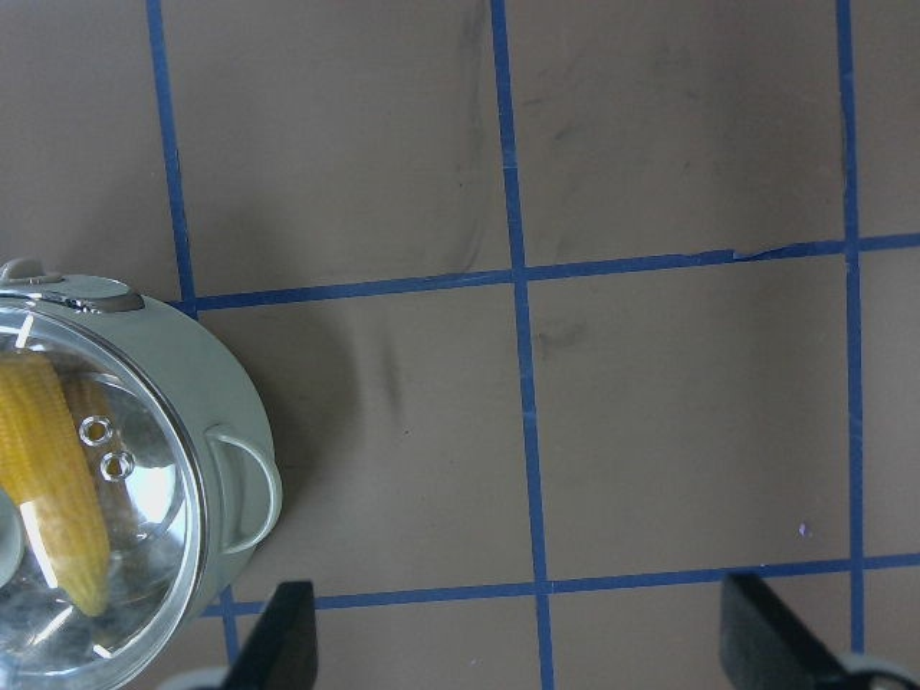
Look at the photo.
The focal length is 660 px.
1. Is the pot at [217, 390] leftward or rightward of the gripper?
left
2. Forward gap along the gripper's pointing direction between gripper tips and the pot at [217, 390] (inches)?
9.3 inches
